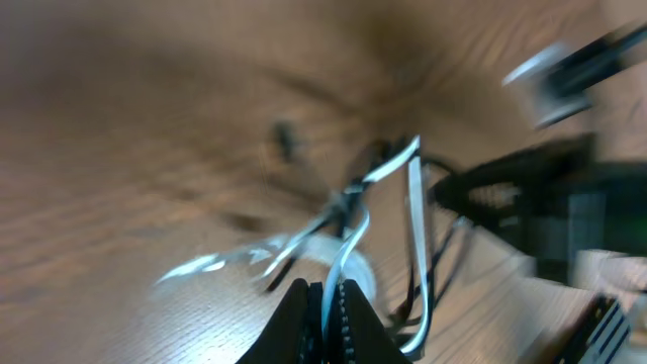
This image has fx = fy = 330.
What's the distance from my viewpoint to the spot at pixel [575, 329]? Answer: 466 millimetres.
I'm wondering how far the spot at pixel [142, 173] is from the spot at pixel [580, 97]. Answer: 305 millimetres.
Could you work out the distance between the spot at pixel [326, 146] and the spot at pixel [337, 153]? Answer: 14 millimetres.
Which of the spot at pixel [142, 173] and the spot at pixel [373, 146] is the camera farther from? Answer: The spot at pixel [373, 146].
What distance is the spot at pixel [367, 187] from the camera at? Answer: 354 millimetres.
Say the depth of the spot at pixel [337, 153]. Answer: 344 millimetres.
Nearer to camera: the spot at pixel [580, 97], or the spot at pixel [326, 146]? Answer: The spot at pixel [580, 97].
